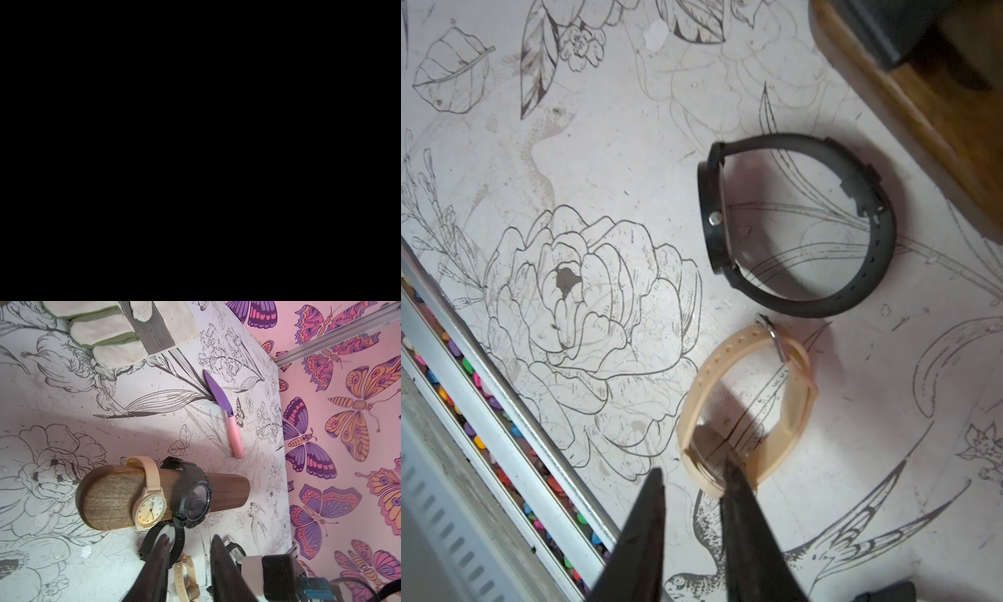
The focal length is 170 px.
Q: What is the current distance between the fingertips and the cream watch near 150,510, in millimeters? Return JSON.
A: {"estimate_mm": 69}
Q: What's the forward offset of the stand near 110,499 from the fingertips along the tool axis, in millimeters? Return JSON.
A: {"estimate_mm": 41}
Q: fingers to the chunky black watch near 193,504 how far
Use millimeters. Return JSON.
A: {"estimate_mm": 83}
Q: What's the horizontal offset of the stand near 110,499 from the tool tip in this view, in millimeters? Return JSON. Positive means left.
A: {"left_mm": 65}
